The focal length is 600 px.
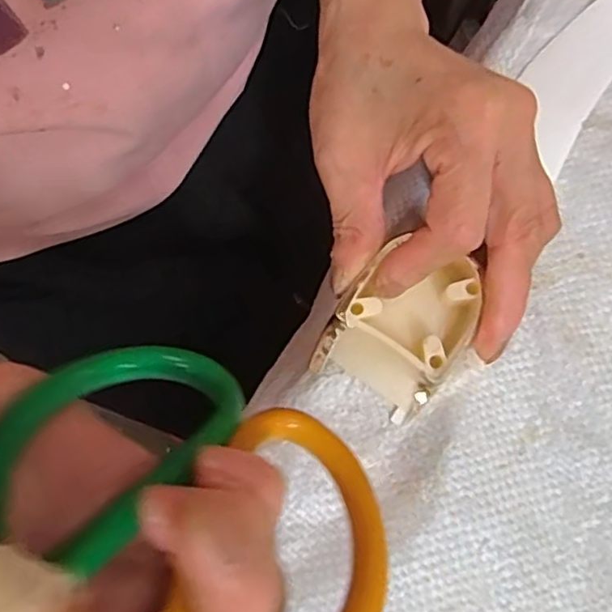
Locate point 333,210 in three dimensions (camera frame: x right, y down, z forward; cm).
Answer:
(1.0, -3.7, 22.5)

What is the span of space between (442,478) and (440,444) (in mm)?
12

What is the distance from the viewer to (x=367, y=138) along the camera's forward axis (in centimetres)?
21.1

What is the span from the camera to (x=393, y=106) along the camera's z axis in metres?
0.20

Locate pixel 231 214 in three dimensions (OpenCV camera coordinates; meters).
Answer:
(-0.046, -0.057, 0.360)

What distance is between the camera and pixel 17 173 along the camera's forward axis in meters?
0.25

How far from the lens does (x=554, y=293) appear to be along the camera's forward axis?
246 millimetres

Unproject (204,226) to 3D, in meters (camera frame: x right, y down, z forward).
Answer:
(-0.060, -0.049, 0.351)

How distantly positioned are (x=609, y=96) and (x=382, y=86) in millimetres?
126

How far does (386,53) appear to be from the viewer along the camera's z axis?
206mm

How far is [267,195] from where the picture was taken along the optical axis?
1.212ft

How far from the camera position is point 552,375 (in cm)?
23.8

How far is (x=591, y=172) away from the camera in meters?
0.26

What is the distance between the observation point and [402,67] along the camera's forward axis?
0.20 m

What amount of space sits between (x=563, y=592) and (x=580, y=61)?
0.716 ft

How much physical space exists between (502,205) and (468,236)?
21mm
